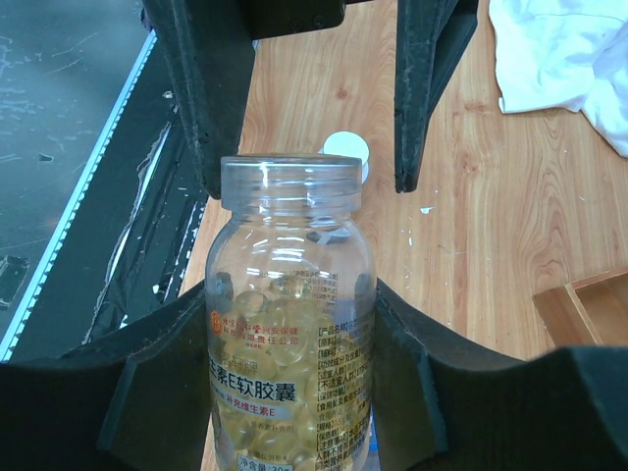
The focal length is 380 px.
The camera sees the point at (88, 26) at a depth of 46 centimeters.
A string stretched from the point at (411, 130) to the point at (504, 276) would measure 35 centimeters.
The direct distance between the point at (384, 80) and the point at (243, 211) works out to 43 centimeters.
When the point at (615, 208) and the point at (243, 211) are compared by distance to the camera, the closer is the point at (243, 211).
Between the point at (384, 80) and the point at (411, 130), the object deeper in the scene is the point at (384, 80).
Relative to the camera, the point at (484, 365) sits at a depth of 6 centimeters.
The range from the camera to the point at (504, 276) is 39 centimeters.
